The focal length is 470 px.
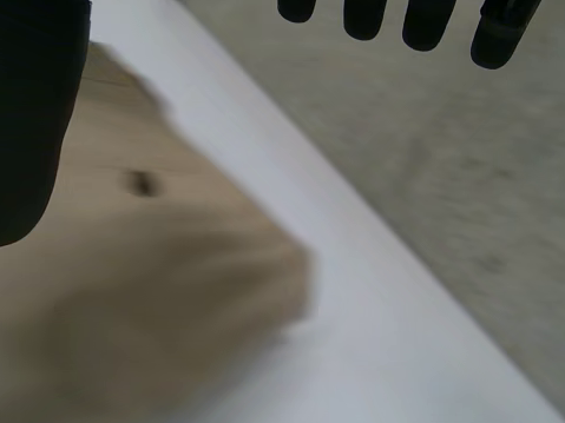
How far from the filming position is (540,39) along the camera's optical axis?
595mm

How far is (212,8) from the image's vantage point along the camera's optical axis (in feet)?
2.888

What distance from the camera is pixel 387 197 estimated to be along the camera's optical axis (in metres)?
0.707

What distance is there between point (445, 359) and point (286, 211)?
0.736ft

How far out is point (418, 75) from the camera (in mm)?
678

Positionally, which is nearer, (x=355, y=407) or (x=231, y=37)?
(x=355, y=407)

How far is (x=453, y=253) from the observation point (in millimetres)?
658

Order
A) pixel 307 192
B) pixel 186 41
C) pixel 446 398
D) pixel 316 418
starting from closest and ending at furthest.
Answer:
pixel 316 418 → pixel 446 398 → pixel 307 192 → pixel 186 41

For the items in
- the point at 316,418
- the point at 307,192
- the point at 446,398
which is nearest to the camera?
the point at 316,418

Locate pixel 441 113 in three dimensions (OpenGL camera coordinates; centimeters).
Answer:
(22.7, 13.9, -66.2)

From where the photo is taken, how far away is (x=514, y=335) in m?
0.618

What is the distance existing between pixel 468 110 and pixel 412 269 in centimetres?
23.4

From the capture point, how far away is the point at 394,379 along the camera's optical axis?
0.382 m

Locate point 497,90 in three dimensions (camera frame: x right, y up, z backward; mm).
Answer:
(288, 163, -623)

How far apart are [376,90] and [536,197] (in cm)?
27.2

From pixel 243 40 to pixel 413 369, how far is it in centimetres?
65.1

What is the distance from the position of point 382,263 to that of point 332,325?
0.686 ft

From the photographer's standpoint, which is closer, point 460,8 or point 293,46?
point 460,8

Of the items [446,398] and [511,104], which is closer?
[446,398]

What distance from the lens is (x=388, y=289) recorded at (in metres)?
0.519

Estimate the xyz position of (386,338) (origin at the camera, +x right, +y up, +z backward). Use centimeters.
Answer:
(9.4, -11.6, -42.4)

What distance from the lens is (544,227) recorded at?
1.960 ft

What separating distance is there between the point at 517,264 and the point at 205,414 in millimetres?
516
